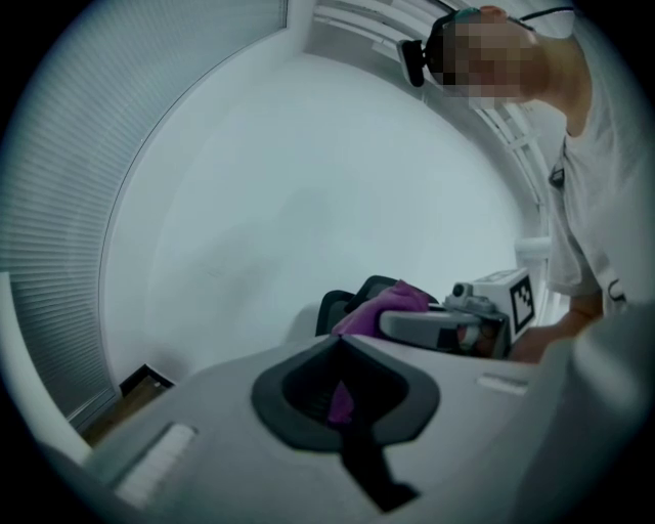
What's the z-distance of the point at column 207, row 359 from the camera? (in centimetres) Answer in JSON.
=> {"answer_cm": 59.0}
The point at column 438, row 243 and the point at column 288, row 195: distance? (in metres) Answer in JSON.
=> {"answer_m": 0.930}
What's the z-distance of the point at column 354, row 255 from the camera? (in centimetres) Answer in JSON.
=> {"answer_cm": 75.0}
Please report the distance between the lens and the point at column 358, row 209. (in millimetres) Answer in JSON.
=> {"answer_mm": 759}
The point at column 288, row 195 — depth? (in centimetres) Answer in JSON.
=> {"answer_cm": 69.0}
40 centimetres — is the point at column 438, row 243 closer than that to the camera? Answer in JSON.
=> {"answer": false}
